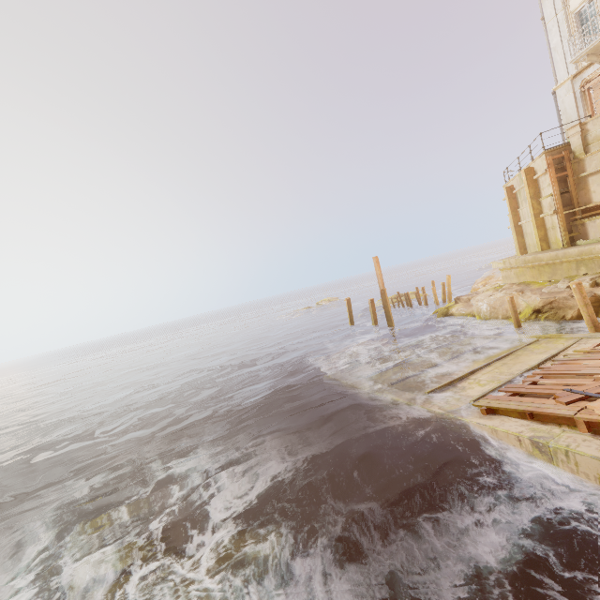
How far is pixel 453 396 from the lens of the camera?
8695 mm

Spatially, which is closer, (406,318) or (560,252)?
(560,252)

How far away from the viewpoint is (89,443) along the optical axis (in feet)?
50.1

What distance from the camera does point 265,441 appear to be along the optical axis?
35.9 feet

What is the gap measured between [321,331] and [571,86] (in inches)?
1022

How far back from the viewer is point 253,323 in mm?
64562

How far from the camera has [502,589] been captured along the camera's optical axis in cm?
425

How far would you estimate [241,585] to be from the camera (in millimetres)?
4949

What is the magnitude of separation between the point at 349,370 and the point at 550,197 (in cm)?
1395

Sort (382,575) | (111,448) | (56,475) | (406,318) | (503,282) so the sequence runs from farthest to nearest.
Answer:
(406,318) → (503,282) → (111,448) → (56,475) → (382,575)

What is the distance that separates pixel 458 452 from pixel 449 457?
0.85 feet

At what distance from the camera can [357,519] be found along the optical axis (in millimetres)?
6266

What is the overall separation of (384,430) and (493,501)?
11.3 feet

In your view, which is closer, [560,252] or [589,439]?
[589,439]

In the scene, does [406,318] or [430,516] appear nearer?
[430,516]

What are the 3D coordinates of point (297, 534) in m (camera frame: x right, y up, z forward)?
(-0.05, -4.87, 6.22)

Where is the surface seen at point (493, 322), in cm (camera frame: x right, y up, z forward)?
(1030, -122, 1597)

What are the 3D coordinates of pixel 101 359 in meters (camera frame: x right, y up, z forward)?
(-46.60, -13.99, 70.50)

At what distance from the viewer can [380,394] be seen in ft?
33.0

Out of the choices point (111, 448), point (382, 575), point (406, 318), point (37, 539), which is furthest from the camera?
point (406, 318)

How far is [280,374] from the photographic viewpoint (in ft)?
63.5

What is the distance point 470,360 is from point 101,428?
766 inches

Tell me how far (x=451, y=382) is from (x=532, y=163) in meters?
15.3
